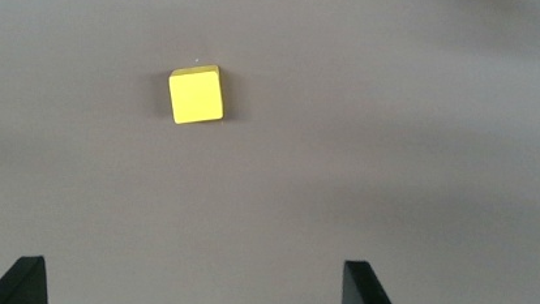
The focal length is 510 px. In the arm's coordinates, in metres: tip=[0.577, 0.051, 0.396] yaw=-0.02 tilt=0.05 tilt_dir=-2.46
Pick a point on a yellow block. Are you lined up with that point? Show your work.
Yellow block: pixel (193, 86)
Going straight down, the gripper lands at: (233, 89)
Offset right in the image ≈ -0.039 m
Offset up in the image ≈ 0.010 m
Image right, in the arm's axes = (cos(yaw), sin(yaw)) = (cos(-0.02), sin(-0.02)) = (1.000, -0.020)
Image up, in the arm's axes = (-sin(yaw), cos(yaw)) = (0.020, 1.000)
Move = offset right * image right + offset up * image up = -0.039 * (1.000, -0.020) + 0.010 * (0.020, 1.000) = (-0.039, 0.011) m
Target = tip + move = (0.577, 0.051) + (-0.039, 0.011) = (0.538, 0.062) m
Length of the move = sqrt((-0.039)^2 + 0.011^2) = 0.041 m
Lined up (within 0.02 m)? 0.041 >= 0.02, so no
